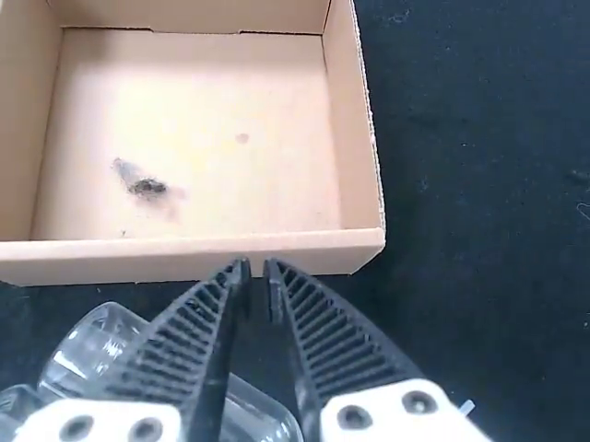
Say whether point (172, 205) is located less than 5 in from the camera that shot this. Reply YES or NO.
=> NO
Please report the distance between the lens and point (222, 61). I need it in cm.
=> 23.6 cm
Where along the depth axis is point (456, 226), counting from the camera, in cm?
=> 21.5 cm
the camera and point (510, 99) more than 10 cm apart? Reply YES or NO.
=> YES
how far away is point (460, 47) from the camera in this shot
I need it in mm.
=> 257 mm
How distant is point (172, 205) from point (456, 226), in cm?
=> 14.4 cm
